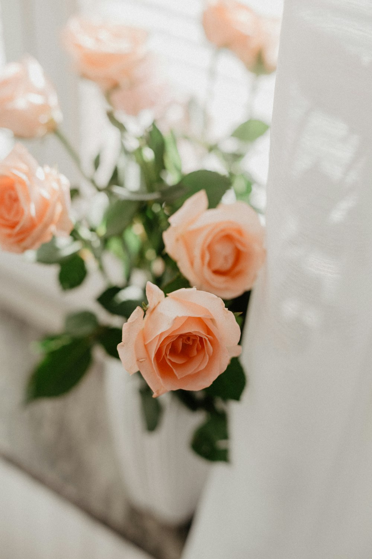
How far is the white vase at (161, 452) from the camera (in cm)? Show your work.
Edges: (106, 358), (185, 521)
True span ≈ 28.5 cm
Span in pixels = √((185 − 106)² + (521 − 358)²) = 181 px
Focal length ≈ 490 px
Depth = focal length × true span / span in pixels = 490 × 28.5 / 181 = 77.2 cm
